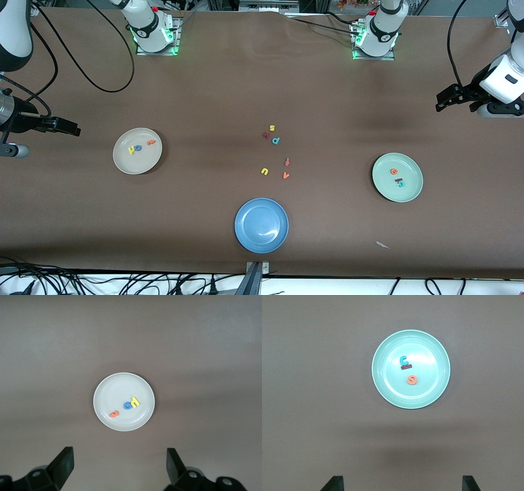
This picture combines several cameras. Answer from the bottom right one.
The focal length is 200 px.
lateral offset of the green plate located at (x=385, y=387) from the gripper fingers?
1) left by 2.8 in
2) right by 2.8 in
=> 1
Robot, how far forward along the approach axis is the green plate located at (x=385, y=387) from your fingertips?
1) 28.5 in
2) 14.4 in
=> 2
